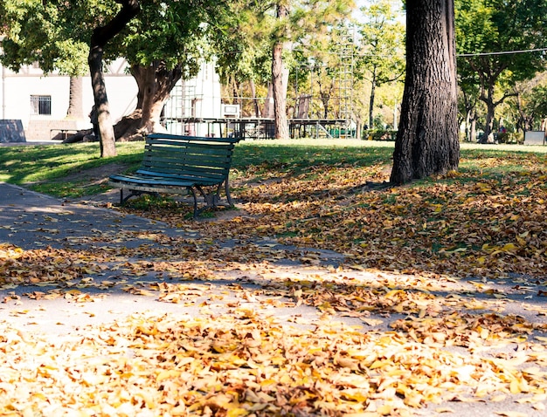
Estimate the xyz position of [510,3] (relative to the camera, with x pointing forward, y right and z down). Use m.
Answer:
(45.00, 13.60, -11.80)

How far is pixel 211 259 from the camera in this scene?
7891 mm

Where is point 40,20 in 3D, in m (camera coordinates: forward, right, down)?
(22.67, -6.73, -5.44)

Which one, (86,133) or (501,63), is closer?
(86,133)

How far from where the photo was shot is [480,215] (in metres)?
9.16

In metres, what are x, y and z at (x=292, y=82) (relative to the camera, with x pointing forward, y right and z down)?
(60.28, 1.44, -9.70)

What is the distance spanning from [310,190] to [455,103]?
2721mm

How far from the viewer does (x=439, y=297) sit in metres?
6.20

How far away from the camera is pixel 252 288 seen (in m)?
6.42

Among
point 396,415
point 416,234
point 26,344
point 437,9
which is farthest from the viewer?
point 437,9

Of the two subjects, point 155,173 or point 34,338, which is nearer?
point 34,338

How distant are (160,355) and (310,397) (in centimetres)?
104

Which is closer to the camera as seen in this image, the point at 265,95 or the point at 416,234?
the point at 416,234

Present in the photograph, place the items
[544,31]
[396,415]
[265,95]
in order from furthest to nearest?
[265,95]
[544,31]
[396,415]

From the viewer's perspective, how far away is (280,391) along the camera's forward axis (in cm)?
383

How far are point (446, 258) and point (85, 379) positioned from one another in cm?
487

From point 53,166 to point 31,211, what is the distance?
27.2 ft

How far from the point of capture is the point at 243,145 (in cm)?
2023

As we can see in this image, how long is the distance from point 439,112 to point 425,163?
2.52 feet

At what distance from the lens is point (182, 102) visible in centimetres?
3897

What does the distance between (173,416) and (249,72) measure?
25.9m

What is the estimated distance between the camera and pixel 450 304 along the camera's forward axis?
5.90 metres

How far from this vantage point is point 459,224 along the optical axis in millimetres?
8992
